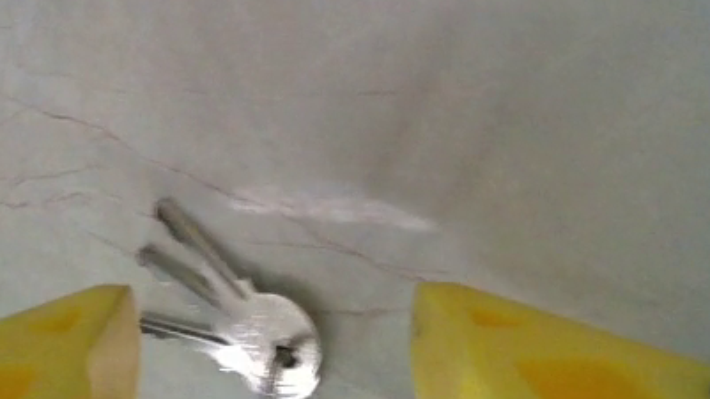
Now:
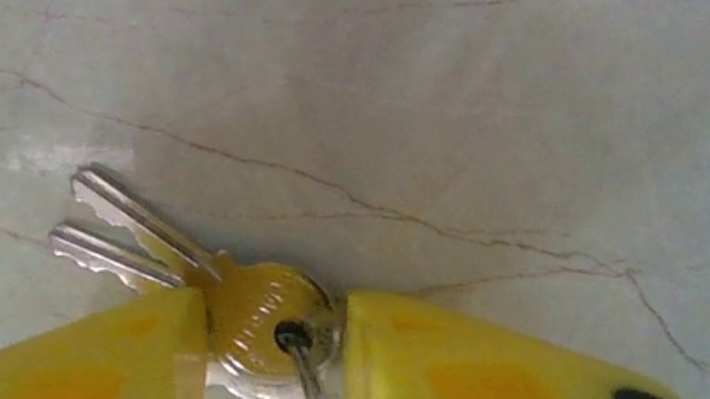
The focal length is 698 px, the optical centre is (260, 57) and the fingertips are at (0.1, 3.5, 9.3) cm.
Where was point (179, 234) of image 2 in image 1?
[220, 258]
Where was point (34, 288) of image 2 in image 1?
[121, 281]
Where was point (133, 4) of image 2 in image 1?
[164, 85]
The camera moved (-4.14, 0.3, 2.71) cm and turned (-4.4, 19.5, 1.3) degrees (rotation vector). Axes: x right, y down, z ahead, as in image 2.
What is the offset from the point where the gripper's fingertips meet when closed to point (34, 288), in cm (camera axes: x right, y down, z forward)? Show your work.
Match in image 1: (121, 281)
Lens distortion: small
Without the rotation = (121, 281) rotated by (4.4, -19.5, -1.3) degrees = (-143, 255)
Shift in x = -143 - 34 = -177 px
Pixels from centre = -143 - 260 = -403 px
Depth = (focal length · move right - pixels from centre · move ahead) / shift = (698 · (-4.14) - (-403) · 2.71) / (-177) = (-2889.72 - (-1092.13)) / (-177) = -1797.59 / (-177) = 10.2 cm
Right of the camera = (x - centre x) · depth / focal length = (34 - 260) · 10.2 / 698 = -3.3 cm
Down from the camera = (y - centre y) · depth / focal length = (288 - 57) · 10.2 / 698 = 3.4 cm
From the fingertips = (right, down, depth) - fingertips = (-3.3, 3.4, 10.2) - (0.1, 3.5, 9.3) = (-3.4, -0.1, 0.9) cm
Between the fingers? maybe
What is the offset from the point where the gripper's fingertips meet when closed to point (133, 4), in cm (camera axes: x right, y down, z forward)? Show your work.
Match in image 1: (164, 85)
Lens distortion: small
Without the rotation = (164, 85) rotated by (4.4, -19.5, -1.3) degrees = (-101, 36)
Shift in x = -101 - 133 = -234 px
Pixels from centre = -101 - 260 = -361 px
Depth = (focal length · move right - pixels from centre · move ahead) / shift = (698 · (-4.14) - (-361) · 2.71) / (-234) = (-2889.72 - (-978.31)) / (-234) = -1911.41 / (-234) = 8.2 cm
Right of the camera = (x - centre x) · depth / focal length = (133 - 260) · 8.2 / 698 = -1.5 cm
Down from the camera = (y - centre y) · depth / focal length = (4 - 57) · 8.2 / 698 = -0.6 cm
From the fingertips = (right, down, depth) - fingertips = (-1.5, -0.6, 8.2) - (0.1, 3.5, 9.3) = (-1.6, -4.1, -1.1) cm
Between the fingers? no
